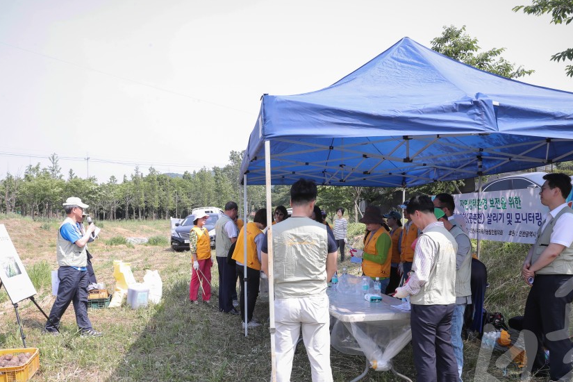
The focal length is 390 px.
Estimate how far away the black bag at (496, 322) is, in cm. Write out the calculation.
Endpoints: (482, 326), (508, 326)
True size ≈ 30.5 cm
Size in pixels = 508 - 482 = 26 px
Distance = focal length × true size / size in pixels = 390 × 30.5 / 26 = 457.5 cm
